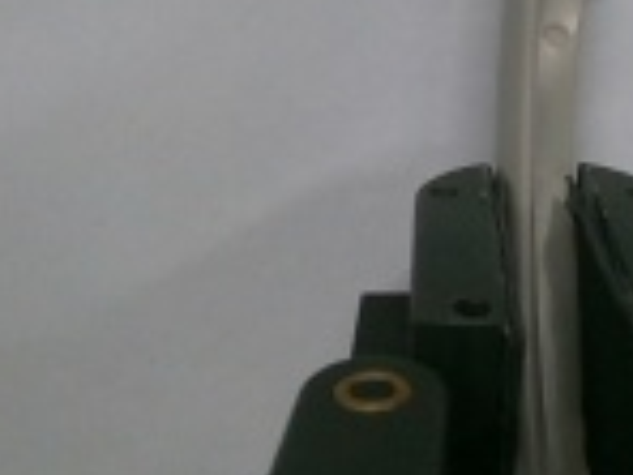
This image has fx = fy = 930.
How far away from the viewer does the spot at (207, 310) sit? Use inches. 4.5 in.
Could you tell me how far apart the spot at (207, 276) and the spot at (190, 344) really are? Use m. 0.008 m.
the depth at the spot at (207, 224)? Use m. 0.117 m.
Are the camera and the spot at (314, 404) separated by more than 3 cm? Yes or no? Yes.
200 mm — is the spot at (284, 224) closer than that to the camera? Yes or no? Yes.
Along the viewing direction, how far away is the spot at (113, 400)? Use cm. 11.2 cm.
